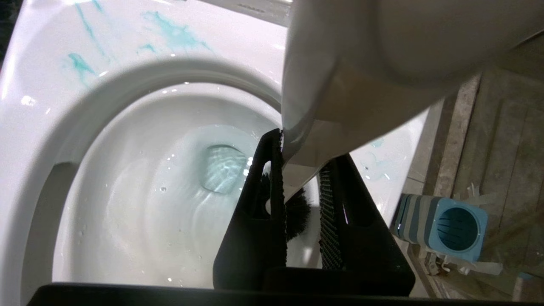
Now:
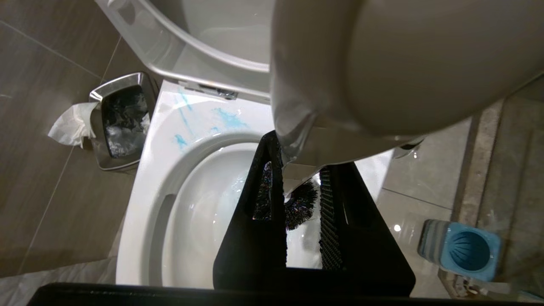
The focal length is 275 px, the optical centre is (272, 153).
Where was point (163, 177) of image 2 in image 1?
[47, 130]
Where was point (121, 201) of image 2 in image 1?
out of view
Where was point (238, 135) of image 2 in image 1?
[192, 64]
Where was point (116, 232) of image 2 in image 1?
out of view
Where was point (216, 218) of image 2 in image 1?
[150, 200]
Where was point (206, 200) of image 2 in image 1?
[133, 173]
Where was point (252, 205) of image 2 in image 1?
on the gripper
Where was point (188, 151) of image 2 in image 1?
[96, 85]
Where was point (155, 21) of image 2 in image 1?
out of view
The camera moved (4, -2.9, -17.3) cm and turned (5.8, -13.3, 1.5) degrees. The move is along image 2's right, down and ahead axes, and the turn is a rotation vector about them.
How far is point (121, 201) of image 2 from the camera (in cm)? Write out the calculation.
In image 1: out of view, so can't triangulate
Estimated depth ≈ 88.8 cm
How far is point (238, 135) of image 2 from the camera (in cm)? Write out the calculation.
In image 1: (192, 64)
Lens distortion: small
Corrected for the turn = (192, 64) rotated by (-5.8, 13.3, -1.5) degrees = (257, 98)
Shift in y = 98 - 135 = -37 px
Pixels from centre = 98 - 153 = -55 px
Depth = (focal length × move down - pixels from centre × move ahead) / shift = (275 × (-2.9) - (-55) × (-17.3)) / (-37) = (-797.5 - 951.5) / (-37) = -1749 / (-37) = 47.3 cm
